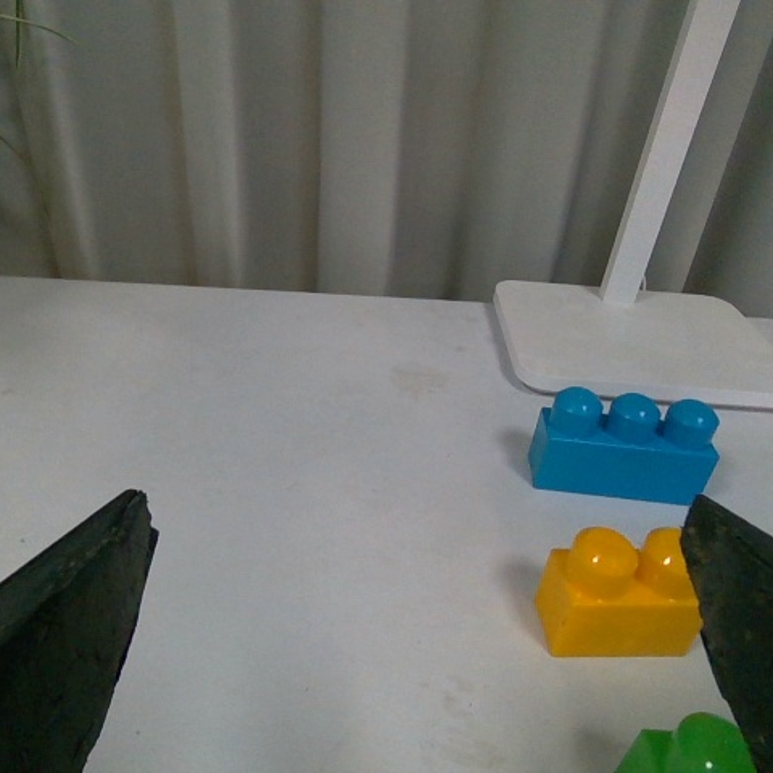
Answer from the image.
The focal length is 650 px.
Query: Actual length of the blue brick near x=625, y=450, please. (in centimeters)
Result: Best guess, 10.2cm.
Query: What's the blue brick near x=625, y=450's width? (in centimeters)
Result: The blue brick near x=625, y=450: about 6.3cm.
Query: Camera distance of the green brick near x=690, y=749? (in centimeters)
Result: Roughly 20.7cm from the viewpoint.
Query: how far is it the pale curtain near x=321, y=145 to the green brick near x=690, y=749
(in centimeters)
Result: Around 54.6cm, point to point.
